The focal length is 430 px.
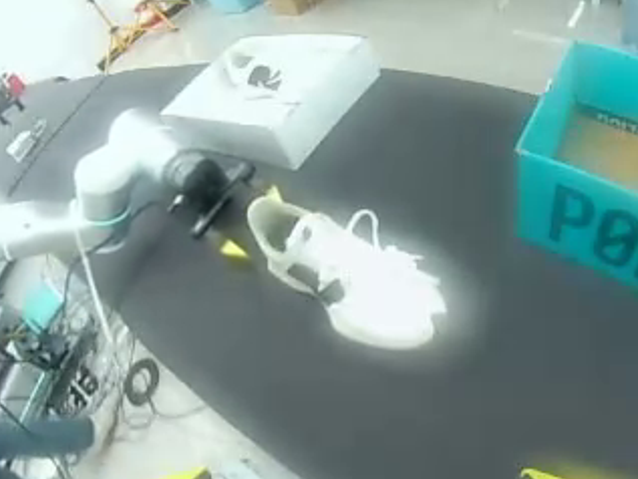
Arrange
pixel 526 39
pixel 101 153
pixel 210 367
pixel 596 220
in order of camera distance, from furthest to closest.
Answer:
pixel 526 39, pixel 101 153, pixel 210 367, pixel 596 220

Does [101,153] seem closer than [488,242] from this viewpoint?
No

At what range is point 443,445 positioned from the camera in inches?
16.18

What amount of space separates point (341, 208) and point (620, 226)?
0.401 meters

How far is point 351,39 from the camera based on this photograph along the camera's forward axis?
0.773 m

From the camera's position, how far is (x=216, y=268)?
684mm

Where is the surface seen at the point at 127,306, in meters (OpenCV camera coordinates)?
(-0.357, 0.110, 0.727)

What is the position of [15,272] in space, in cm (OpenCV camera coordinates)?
(-235.9, 11.7, 267.6)

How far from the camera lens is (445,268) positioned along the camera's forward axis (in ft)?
1.751

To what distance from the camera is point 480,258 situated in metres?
0.524

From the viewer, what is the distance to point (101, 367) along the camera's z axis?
5.679 feet

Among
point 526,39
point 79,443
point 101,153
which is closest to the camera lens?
point 101,153

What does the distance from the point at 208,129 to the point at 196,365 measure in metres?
0.459

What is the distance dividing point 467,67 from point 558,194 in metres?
1.887

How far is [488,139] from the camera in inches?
24.95

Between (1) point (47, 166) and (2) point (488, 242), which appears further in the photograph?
(1) point (47, 166)

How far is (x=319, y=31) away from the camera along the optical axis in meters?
2.759

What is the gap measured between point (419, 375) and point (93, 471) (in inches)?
66.43

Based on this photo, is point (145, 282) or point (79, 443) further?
point (79, 443)

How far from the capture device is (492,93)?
694 millimetres

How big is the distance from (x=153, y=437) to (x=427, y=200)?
1405 millimetres

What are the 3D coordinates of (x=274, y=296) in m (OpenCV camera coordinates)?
(-0.064, 0.081, 0.608)

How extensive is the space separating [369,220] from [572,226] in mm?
290
